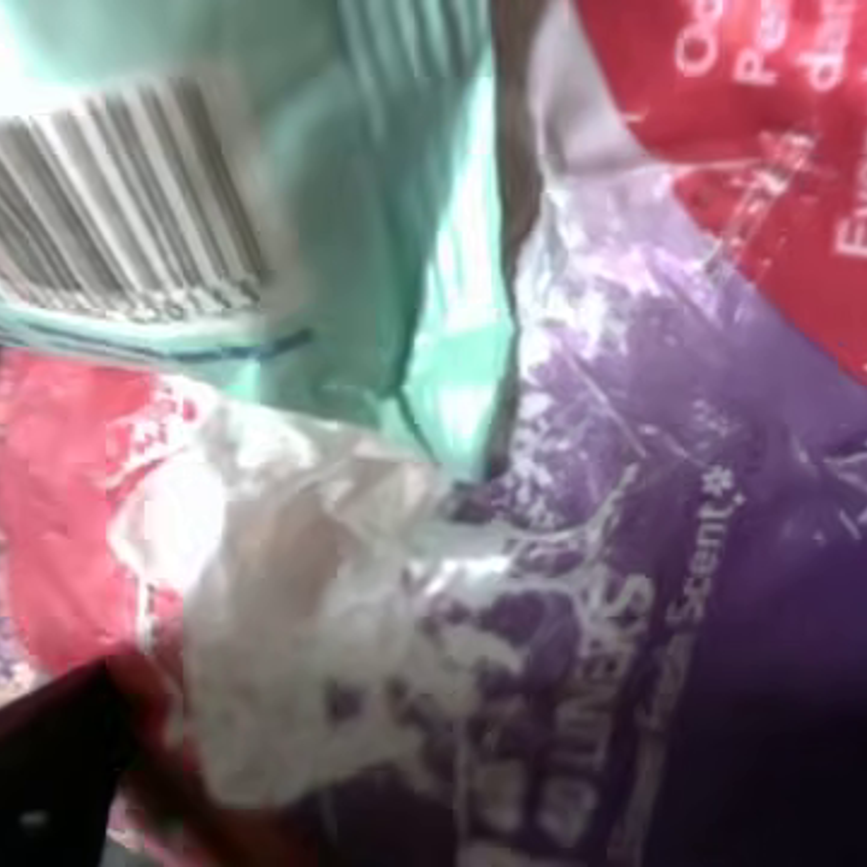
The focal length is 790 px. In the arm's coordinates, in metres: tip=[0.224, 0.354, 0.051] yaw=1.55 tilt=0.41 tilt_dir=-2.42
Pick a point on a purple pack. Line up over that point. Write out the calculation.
Purple pack: pixel (757, 482)
Where the gripper would land: (488, 711)
Offset right in the image ≈ 0.029 m
Offset up in the image ≈ 0.034 m
Image right, in the arm's axes = (cos(yaw), sin(yaw)) = (cos(1.55), sin(1.55)) = (0.021, 1.000)
Image up, in the arm's axes = (-sin(yaw), cos(yaw)) = (-1.000, 0.021)
Move = offset right · image right + offset up · image up = 0.029 · (0.021, 1.000) + 0.034 · (-1.000, 0.021) = (-0.033, 0.030) m
New position = tip + move = (0.224, 0.354) + (-0.033, 0.030) = (0.191, 0.384) m
Distance to move = √((-0.033)² + 0.030²) = 0.045 m
Lined up to begin with (within 0.02 m)? 0.045 ≥ 0.02, so no
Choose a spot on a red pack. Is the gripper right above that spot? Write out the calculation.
Red pack: pixel (34, 504)
Where the gripper would land: (488, 711)
Offset right in the image ≈ -0.054 m
Offset up in the image ≈ 0.025 m
Image right, in the arm's axes = (cos(yaw), sin(yaw)) = (cos(1.55), sin(1.55)) = (0.021, 1.000)
Image up, in the arm's axes = (-sin(yaw), cos(yaw)) = (-1.000, 0.021)
Move = offset right · image right + offset up · image up = -0.054 · (0.021, 1.000) + 0.025 · (-1.000, 0.021) = (-0.026, -0.053) m
New position = tip + move = (0.224, 0.354) + (-0.026, -0.053) = (0.198, 0.301) m
Distance to move = √((-0.026)² + (-0.053)²) = 0.059 m
Lined up (within 0.02 m)? 0.059 ≥ 0.02, so no
